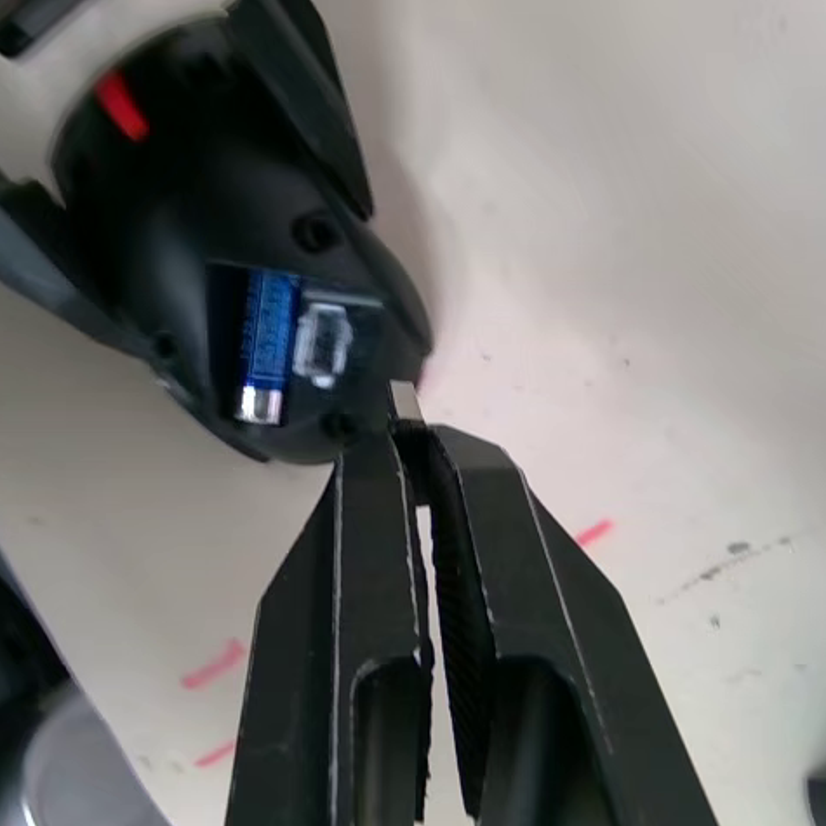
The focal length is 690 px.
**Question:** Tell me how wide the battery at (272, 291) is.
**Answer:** 1.1 cm

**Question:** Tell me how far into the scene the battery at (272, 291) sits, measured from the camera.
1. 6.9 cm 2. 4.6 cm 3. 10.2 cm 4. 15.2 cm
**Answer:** 4

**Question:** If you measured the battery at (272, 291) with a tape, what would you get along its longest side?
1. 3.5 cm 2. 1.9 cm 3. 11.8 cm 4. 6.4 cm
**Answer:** 1

